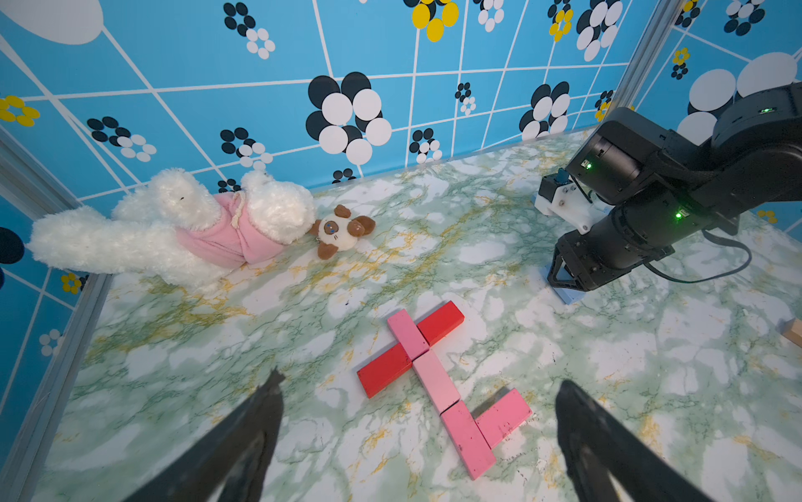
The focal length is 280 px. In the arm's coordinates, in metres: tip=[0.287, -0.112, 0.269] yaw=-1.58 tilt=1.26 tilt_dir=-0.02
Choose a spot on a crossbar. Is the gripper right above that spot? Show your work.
Crossbar: at (441, 323)
Where the gripper would land: (408, 489)
Gap right in the picture ≈ 0.043 m
Gap up in the picture ≈ 0.159 m
Picture right, in the arm's axes = (cos(yaw), sin(yaw)) = (cos(-1.58), sin(-1.58)) = (-0.009, -1.000)
Picture up, in the arm's axes = (-sin(yaw), cos(yaw)) = (1.000, -0.009)
Move = gap right × picture right + gap up × picture up = 0.043 × (-0.009, -1.000) + 0.159 × (1.000, -0.009) = (0.159, -0.044) m
Goal = tip + move = (0.287, -0.112) + (0.159, -0.044) = (0.446, -0.156) m
Distance to move = √(0.159² + (-0.044)²) = 0.165 m
Lined up (within 0.02 m)? 0.165 ≥ 0.02, so no
